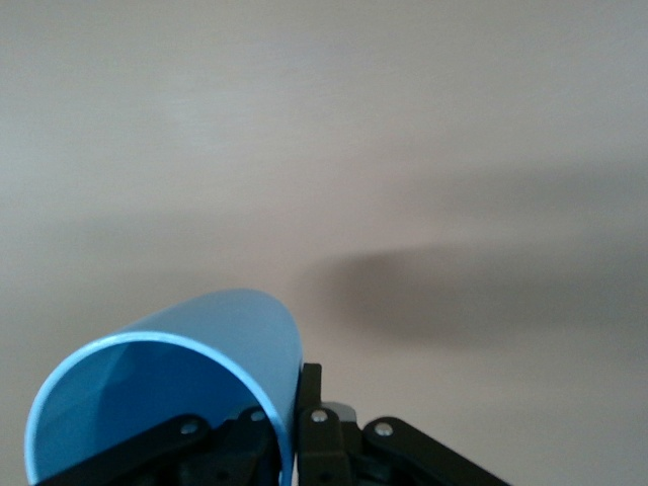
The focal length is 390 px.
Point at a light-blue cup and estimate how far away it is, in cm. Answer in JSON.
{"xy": [217, 354], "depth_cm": 10.5}
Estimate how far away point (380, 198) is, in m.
0.283
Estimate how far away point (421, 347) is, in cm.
30.6
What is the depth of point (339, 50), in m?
0.262
